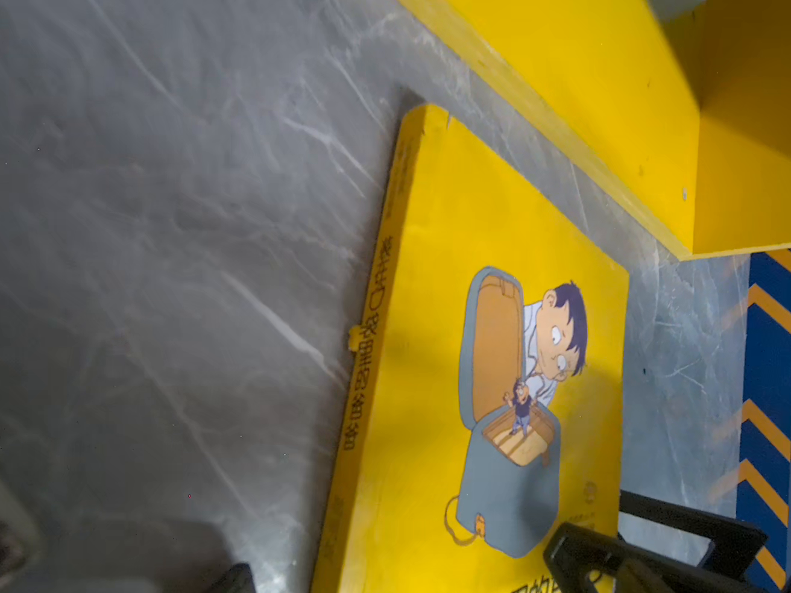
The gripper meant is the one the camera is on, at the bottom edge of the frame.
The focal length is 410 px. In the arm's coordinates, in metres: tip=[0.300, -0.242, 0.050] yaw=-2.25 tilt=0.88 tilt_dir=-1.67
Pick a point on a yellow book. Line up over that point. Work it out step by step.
Yellow book: pixel (479, 455)
Going straight down, the gripper lands at: (374, 554)
Gap right in the picture ≈ 0.042 m
Gap up in the picture ≈ 0.018 m
Picture right, in the arm's axes = (cos(yaw), sin(yaw)) = (cos(-2.25), sin(-2.25)) = (-0.628, -0.778)
Picture up, in the arm's axes = (-sin(yaw), cos(yaw)) = (0.778, -0.628)
Move = gap right · picture right + gap up · picture up = 0.042 · (-0.628, -0.778) + 0.018 · (0.778, -0.628) = (-0.012, -0.044) m
New position = tip + move = (0.300, -0.242) + (-0.012, -0.044) = (0.288, -0.286) m
Length of the move = √((-0.012)² + (-0.044)²) = 0.046 m
Already lined up (within 0.02 m)? 0.046 ≥ 0.02, so no
